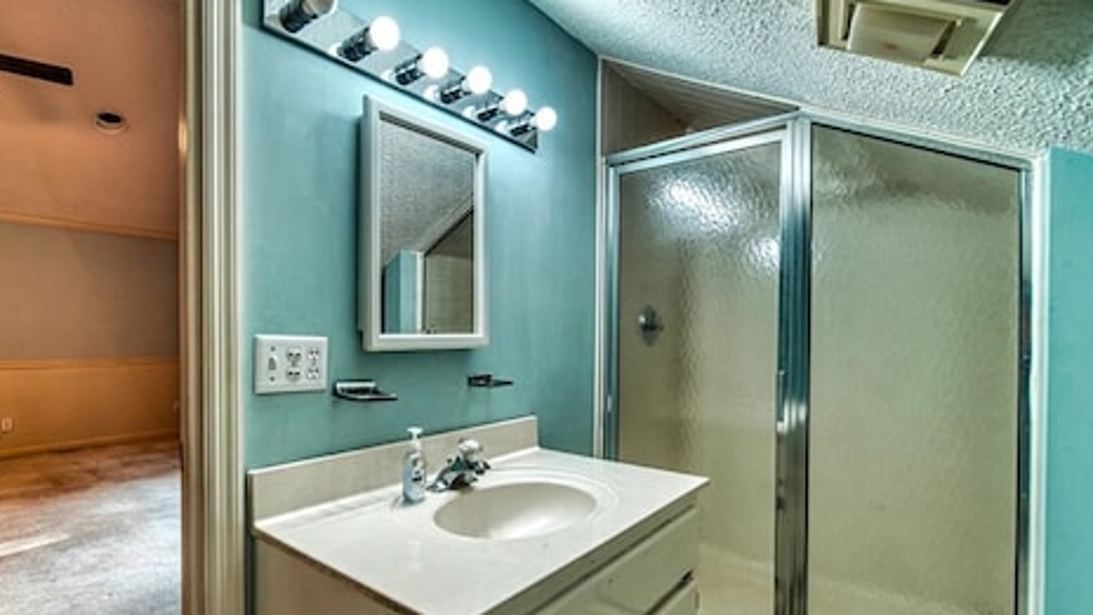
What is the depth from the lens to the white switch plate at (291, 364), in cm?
106.6
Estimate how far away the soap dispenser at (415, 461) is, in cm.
115.5
